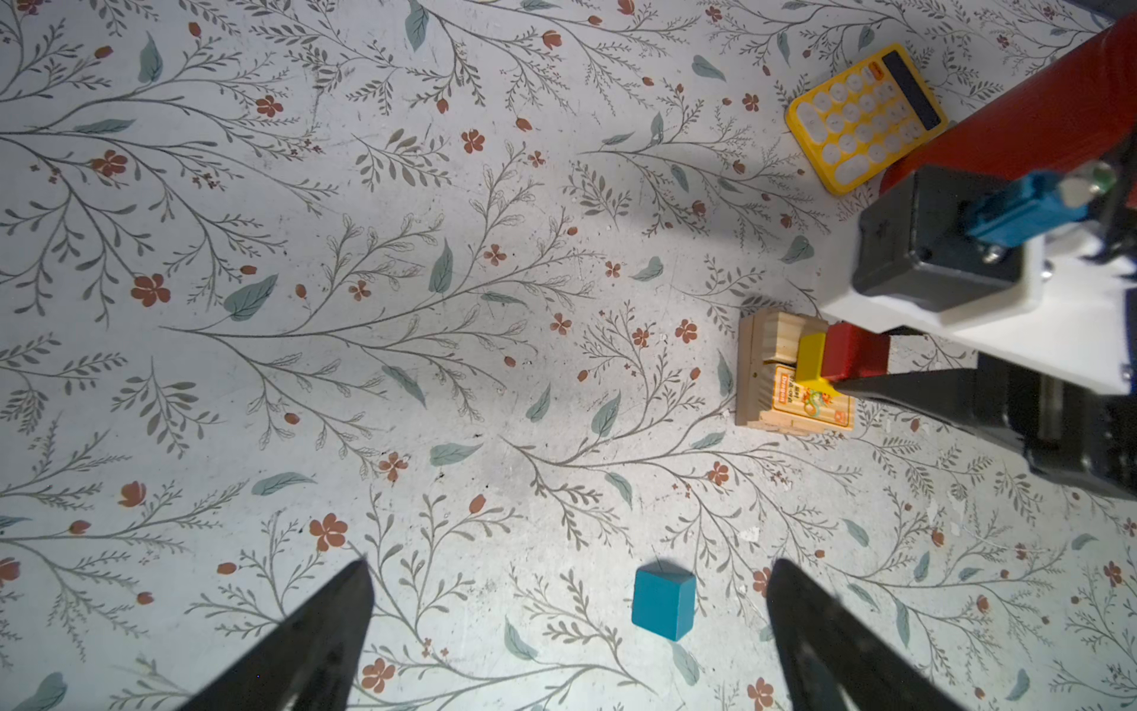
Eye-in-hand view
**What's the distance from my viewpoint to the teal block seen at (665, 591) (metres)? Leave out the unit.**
0.245

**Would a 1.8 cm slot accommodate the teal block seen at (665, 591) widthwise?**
No.

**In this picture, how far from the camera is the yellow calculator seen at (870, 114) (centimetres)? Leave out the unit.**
34.3

